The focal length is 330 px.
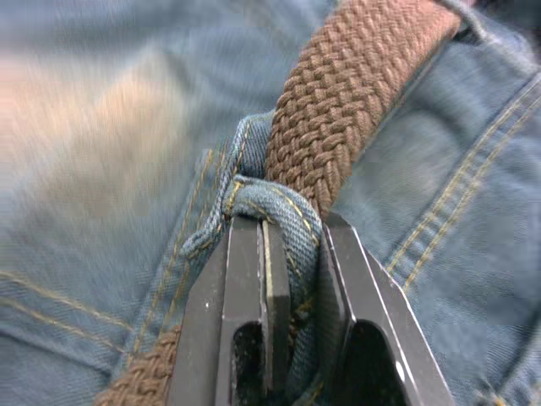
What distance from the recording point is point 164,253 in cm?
10.9

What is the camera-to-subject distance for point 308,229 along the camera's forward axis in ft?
0.242

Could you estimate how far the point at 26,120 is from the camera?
0.133 m

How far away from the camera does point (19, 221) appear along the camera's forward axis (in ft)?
0.350

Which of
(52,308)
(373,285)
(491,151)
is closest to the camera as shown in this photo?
(373,285)

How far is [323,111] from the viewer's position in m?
0.088

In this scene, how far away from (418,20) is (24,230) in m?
0.141

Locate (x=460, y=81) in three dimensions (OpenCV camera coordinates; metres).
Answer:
(0.077, -0.049, 0.134)

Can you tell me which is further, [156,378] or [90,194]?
[90,194]

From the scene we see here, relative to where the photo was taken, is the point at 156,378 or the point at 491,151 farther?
the point at 491,151

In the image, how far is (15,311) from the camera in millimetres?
92

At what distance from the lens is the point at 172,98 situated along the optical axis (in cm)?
15.1

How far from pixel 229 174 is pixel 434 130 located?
85mm

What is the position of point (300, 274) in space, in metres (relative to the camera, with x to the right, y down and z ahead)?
(0.007, 0.016, 0.073)

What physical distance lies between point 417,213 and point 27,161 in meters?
0.141

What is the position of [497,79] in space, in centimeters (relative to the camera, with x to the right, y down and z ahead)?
(9.5, -5.1, 13.7)

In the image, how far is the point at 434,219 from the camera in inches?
4.56

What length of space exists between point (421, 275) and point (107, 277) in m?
0.099

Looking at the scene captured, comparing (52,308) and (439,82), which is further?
(439,82)

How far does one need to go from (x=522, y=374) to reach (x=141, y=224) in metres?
0.127

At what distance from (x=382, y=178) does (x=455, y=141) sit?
0.034m

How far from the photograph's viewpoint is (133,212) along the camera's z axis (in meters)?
0.115

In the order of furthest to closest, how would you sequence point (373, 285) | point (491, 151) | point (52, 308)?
point (491, 151) > point (52, 308) > point (373, 285)
